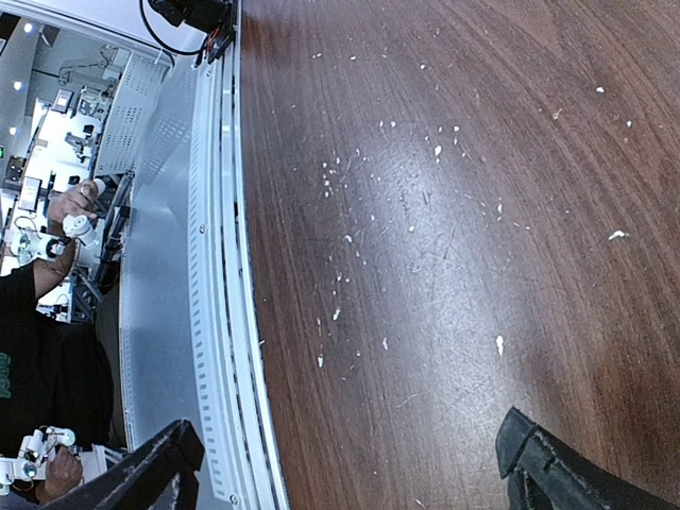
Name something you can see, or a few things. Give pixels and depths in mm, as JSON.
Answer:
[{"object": "metal rail", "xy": [218, 319], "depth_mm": 322}]

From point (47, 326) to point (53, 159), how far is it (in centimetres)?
313.5

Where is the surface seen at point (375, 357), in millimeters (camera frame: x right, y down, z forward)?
(16, 57, 192)

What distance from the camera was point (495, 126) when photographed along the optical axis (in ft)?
0.527

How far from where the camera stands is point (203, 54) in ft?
1.790

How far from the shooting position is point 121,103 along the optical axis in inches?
26.02

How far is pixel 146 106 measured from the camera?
2.362 ft

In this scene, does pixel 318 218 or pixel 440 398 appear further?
pixel 318 218

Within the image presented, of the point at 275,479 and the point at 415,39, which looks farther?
the point at 275,479

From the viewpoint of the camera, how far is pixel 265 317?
0.272 metres

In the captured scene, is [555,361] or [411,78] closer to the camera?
[555,361]

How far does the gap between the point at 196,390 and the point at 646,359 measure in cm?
37.9

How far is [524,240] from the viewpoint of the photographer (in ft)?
0.473

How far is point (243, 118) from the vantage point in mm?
363

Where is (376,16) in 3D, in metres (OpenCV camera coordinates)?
(0.024, -0.183, 0.237)

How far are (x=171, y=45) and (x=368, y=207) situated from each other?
80.2 centimetres

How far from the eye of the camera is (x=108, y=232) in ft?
2.853

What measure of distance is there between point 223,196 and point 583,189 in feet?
1.069
